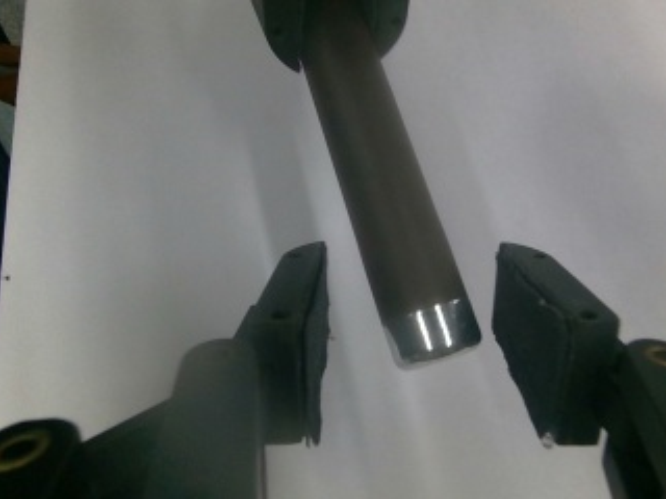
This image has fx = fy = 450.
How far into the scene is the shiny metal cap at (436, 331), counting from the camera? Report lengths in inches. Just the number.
3.4
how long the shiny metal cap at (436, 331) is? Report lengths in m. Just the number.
0.018
